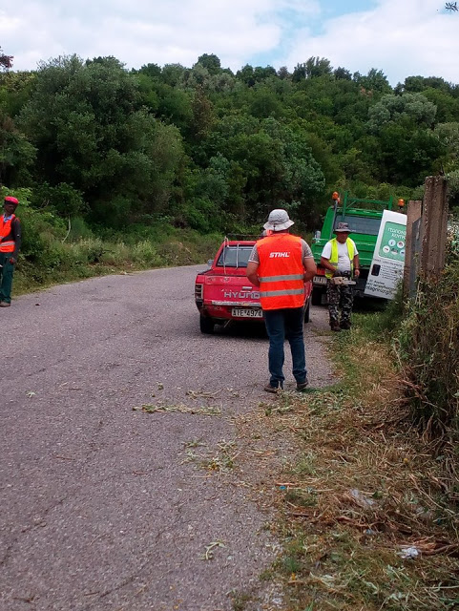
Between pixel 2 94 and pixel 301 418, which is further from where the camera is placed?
pixel 2 94

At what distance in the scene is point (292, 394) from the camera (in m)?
7.07

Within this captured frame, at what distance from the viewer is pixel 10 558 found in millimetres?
3576

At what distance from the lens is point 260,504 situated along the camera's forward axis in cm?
432

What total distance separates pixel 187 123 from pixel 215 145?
11.4ft

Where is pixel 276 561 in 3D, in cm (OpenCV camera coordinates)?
(24, 133, 358)

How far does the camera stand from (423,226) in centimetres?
641

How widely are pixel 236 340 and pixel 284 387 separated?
11.1ft

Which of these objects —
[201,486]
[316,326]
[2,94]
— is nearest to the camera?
[201,486]

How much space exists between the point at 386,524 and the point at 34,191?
29.3 m

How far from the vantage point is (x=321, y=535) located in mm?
3859

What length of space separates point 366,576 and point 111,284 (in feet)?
53.9

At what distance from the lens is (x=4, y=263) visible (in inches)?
492

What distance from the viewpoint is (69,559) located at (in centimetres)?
359

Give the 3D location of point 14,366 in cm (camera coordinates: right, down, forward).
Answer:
(-246, 70, 789)

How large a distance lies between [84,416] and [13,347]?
3388mm

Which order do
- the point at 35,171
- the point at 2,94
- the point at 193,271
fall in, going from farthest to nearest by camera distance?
the point at 2,94 → the point at 35,171 → the point at 193,271

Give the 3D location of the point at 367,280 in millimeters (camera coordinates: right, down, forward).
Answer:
(3028, -553, 15055)

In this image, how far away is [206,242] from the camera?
1570 inches

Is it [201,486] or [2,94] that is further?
[2,94]

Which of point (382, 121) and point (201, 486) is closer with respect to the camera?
point (201, 486)

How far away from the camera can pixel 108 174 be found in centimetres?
3312

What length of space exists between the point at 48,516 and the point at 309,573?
1.60 meters
